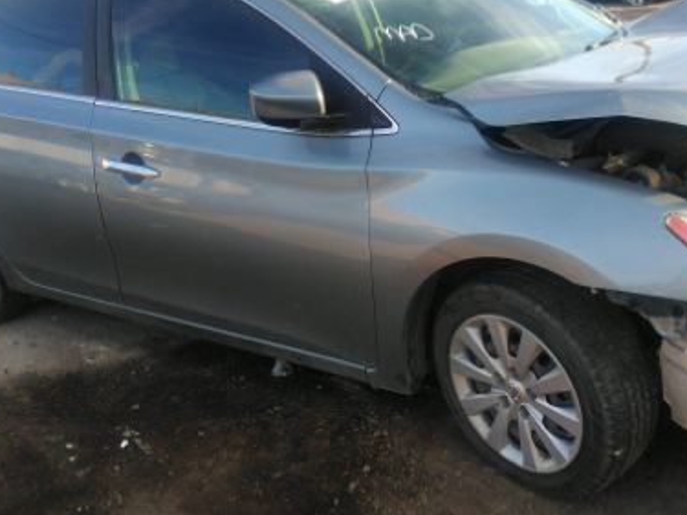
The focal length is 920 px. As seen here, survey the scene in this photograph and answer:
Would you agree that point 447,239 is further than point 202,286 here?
No

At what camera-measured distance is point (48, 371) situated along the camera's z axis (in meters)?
4.23

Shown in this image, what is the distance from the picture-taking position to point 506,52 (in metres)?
3.38

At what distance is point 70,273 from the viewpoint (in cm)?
407

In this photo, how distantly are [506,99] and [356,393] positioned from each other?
4.85ft

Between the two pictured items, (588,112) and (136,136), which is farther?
(136,136)

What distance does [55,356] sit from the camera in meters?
4.37

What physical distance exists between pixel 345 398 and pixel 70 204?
1369mm

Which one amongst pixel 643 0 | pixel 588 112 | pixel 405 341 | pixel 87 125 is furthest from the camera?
pixel 643 0

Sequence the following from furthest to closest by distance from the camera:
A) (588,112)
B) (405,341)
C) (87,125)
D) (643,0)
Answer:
(643,0)
(87,125)
(405,341)
(588,112)

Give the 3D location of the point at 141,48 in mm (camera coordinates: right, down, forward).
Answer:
(-772, -802, 3588)

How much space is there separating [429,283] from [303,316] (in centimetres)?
56

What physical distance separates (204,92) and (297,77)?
0.61 meters

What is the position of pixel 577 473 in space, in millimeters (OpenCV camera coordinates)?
(716, 660, 2787)

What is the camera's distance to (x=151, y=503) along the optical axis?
10.5 ft

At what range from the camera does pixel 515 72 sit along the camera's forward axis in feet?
10.3

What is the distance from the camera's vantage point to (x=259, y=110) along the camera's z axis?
2.94 meters

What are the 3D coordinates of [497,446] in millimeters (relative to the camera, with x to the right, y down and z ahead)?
(503, 617, 2999)

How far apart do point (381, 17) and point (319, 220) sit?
2.63 ft

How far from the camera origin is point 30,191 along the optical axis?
13.0 feet

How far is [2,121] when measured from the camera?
13.2 feet

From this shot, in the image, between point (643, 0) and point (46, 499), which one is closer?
point (46, 499)

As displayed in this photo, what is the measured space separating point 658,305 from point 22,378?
2.91m
